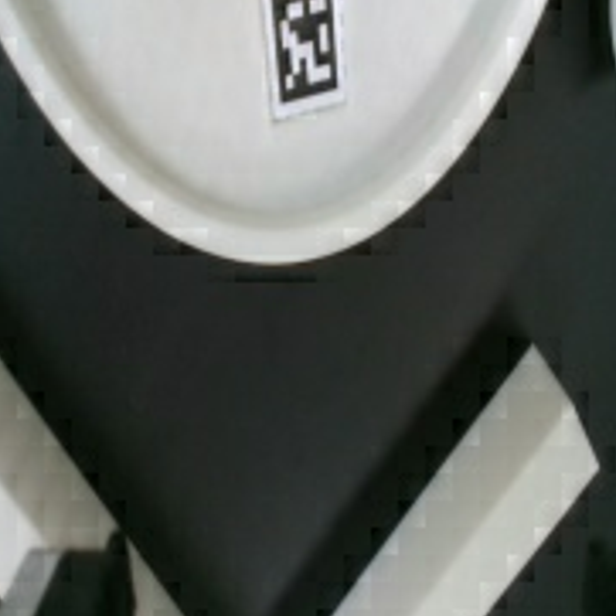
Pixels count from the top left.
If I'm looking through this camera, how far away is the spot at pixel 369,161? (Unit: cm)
18.7 cm.
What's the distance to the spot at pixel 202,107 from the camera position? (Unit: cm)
17.9 cm.
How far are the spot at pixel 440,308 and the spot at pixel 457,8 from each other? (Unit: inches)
2.5 in.
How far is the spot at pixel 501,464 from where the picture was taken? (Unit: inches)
7.8 in.
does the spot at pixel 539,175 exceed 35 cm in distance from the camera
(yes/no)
No.
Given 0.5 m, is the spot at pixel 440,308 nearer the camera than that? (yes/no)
Yes.
